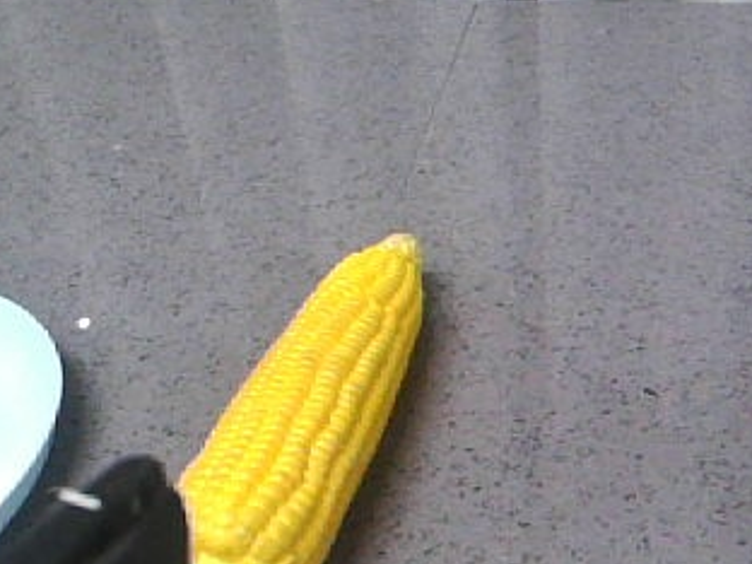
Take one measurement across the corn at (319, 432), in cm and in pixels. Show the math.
Actual span ≈ 4.6 cm
Edges: (239, 392), (369, 457)
Span in the image = sqrt((369 - 239)^2 + (457 - 392)^2) = 145 px
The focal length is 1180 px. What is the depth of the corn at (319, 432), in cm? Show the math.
Distance = focal length * actual span / span in the image = 1180 * 4.6 / 145 = 37.4 cm
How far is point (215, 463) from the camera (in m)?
0.356
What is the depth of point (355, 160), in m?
0.594
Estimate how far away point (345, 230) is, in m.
0.542
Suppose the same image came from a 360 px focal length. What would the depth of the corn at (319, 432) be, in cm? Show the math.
Distance = focal length * actual span / span in the image = 360 * 4.6 / 145 = 11.4 cm
